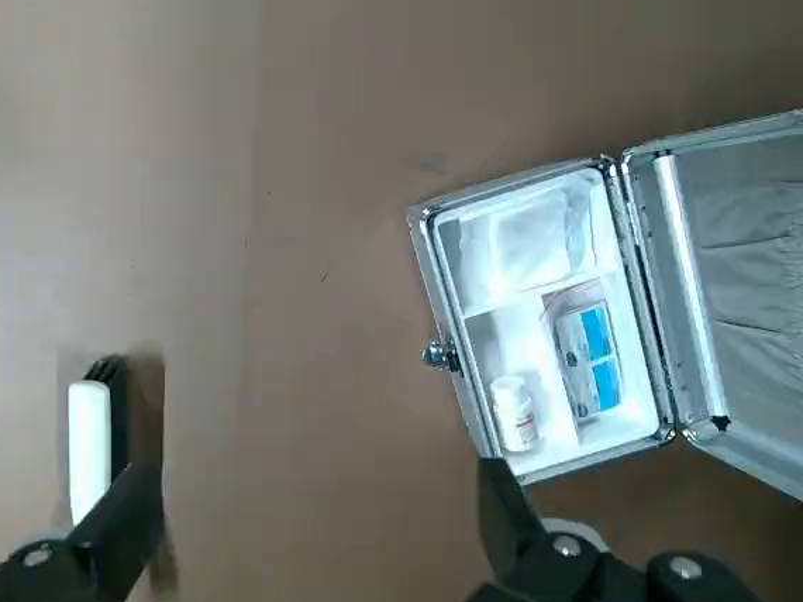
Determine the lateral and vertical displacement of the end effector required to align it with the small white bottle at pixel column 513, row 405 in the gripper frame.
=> Right: 0.143 m and down: 0.093 m
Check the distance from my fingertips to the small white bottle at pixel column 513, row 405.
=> About 0.345 m
